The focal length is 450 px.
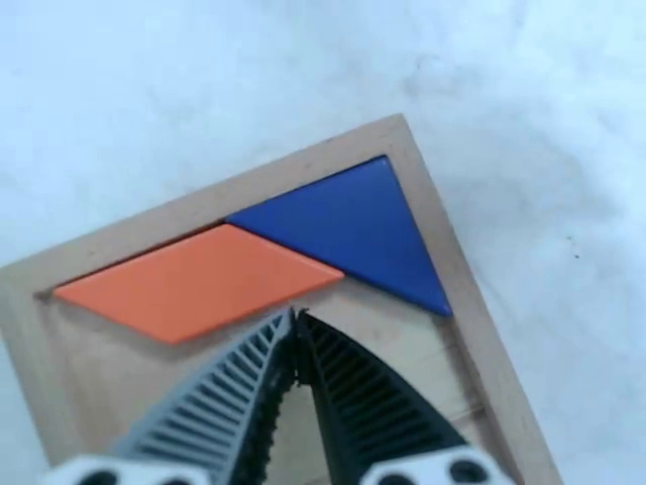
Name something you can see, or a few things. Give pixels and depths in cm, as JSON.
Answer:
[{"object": "blue triangle", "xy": [353, 227], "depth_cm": 12.4}, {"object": "square wooden tray", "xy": [474, 333], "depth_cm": 12.7}, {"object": "orange parallelogram", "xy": [197, 281], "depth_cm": 11.8}]

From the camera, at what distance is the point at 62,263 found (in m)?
0.121

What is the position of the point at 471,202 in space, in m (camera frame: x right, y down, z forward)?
(0.045, -0.012, 0.137)

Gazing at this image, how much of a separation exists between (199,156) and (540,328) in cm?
11.2

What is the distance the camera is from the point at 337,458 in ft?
0.276

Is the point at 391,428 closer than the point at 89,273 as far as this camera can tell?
Yes

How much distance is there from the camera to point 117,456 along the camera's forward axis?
3.08 inches

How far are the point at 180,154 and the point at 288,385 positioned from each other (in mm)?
72

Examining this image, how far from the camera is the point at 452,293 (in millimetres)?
127

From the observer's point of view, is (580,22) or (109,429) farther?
(580,22)

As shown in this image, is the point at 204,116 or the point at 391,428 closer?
the point at 391,428

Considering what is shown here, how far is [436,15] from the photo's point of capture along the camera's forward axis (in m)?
0.143

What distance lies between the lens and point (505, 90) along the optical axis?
0.465 feet

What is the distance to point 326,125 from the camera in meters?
0.136

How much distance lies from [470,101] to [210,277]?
94 millimetres

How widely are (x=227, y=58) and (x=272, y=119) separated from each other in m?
0.023

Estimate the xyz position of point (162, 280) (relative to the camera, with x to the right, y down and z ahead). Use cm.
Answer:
(-4.2, 1.0, 11.8)

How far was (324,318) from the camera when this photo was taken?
0.421ft
